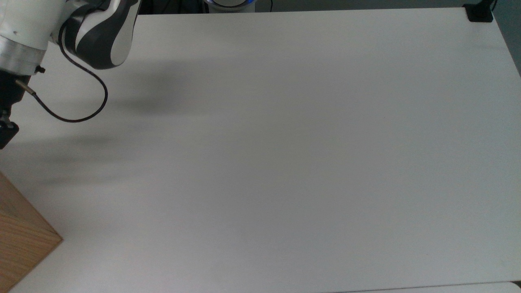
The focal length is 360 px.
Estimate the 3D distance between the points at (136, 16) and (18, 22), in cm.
19.3
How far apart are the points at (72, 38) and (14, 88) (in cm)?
12.3
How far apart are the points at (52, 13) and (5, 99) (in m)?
0.157
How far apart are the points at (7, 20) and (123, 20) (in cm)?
17.0
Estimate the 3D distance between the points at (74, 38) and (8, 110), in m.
0.159
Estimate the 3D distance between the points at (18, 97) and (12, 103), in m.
0.013
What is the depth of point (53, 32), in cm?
62.4
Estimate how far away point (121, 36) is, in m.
0.635
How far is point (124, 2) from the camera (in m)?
0.625
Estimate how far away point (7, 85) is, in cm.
57.2
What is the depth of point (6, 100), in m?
0.581
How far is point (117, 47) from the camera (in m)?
0.632
